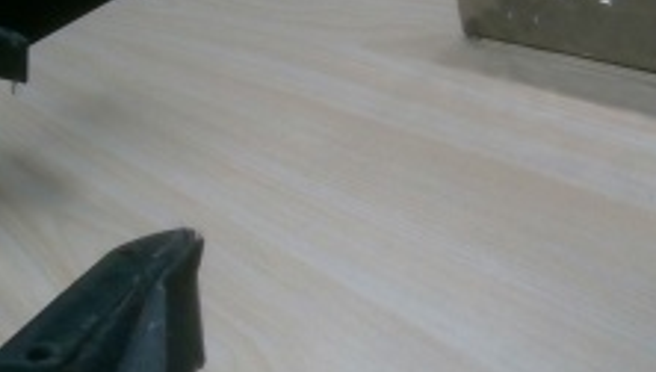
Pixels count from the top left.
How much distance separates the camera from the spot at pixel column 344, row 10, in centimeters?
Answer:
40.7 centimeters
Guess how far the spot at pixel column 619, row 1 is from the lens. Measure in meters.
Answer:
0.253 meters
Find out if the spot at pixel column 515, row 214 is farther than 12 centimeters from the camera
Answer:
yep
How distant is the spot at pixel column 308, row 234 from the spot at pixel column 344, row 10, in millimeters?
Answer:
199 millimeters
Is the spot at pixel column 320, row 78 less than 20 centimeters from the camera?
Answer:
nope
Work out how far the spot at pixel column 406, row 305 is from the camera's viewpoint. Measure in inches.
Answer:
8.4 inches
